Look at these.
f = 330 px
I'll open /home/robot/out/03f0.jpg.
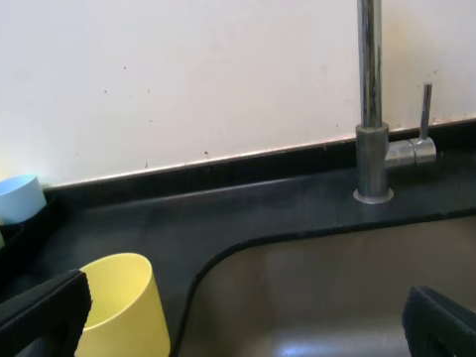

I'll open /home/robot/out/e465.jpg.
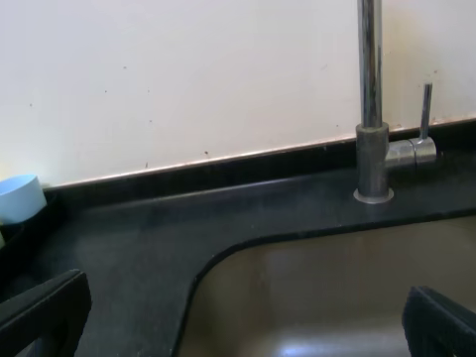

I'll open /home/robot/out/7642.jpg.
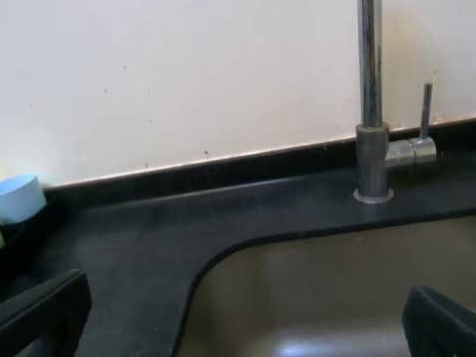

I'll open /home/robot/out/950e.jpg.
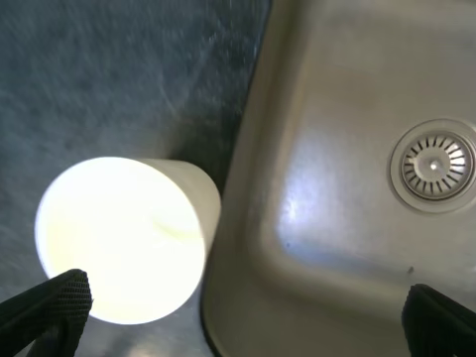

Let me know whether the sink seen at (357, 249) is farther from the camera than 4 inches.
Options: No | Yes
Yes
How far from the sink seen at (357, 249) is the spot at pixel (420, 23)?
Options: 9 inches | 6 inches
6 inches
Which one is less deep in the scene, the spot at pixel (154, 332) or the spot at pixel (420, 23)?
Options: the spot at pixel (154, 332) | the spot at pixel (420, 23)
the spot at pixel (420, 23)
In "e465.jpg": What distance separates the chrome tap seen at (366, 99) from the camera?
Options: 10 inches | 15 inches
15 inches
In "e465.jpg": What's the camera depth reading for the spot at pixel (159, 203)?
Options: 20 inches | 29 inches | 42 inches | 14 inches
20 inches
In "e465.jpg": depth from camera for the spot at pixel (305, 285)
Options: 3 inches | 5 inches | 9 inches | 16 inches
16 inches
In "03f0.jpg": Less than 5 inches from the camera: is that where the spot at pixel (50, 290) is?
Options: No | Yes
Yes
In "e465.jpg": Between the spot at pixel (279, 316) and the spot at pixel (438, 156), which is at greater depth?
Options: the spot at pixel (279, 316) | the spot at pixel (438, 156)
the spot at pixel (438, 156)
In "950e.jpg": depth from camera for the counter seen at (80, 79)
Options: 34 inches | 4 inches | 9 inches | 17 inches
9 inches
